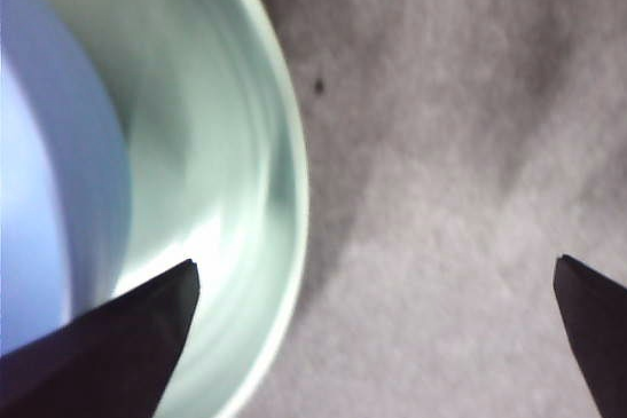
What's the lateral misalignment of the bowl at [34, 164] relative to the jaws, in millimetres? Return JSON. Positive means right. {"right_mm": -55}
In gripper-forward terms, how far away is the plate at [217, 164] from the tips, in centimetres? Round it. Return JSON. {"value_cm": 4}
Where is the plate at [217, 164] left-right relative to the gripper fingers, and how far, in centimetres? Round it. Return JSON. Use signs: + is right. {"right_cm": -5}
